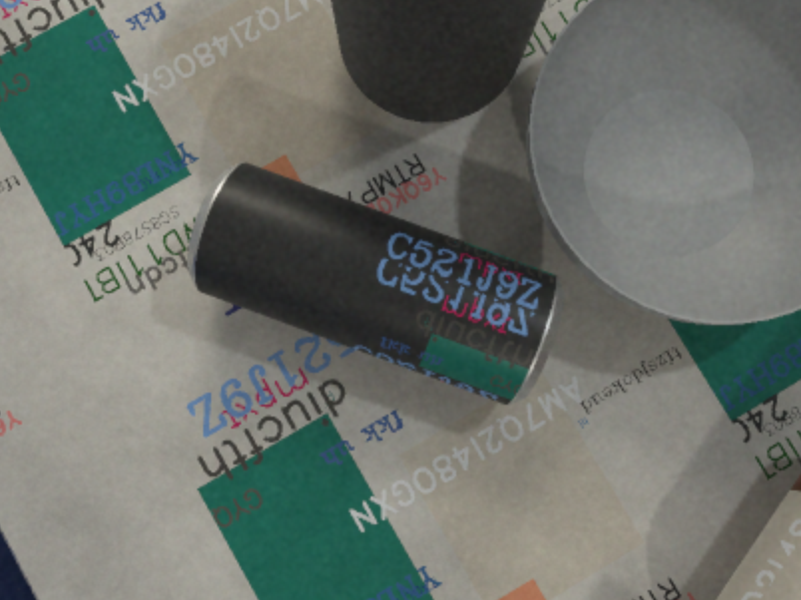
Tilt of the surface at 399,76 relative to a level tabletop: 89°
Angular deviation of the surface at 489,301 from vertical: 80°
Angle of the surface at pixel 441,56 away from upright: 1°
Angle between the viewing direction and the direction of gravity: 6°
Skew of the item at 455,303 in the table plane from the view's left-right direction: 20°
